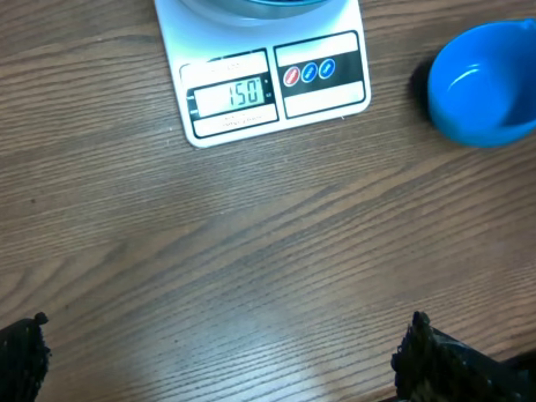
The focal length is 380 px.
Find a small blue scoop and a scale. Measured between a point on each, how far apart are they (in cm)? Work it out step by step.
Small blue scoop: at (500, 86), depth: about 30.6 cm
Scale: at (262, 86), depth: about 29.1 cm
Offset across the image: about 19.8 cm
Depth offset = 30.6 - 29.1 = 1.5 cm
Total distance = sqrt(offset across the image^2 + depth offset^2) = sqrt(19.8^2 + 1.5^2) = 19.9 cm
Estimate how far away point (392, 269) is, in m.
0.334
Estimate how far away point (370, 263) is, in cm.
33.2
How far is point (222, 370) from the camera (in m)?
0.328
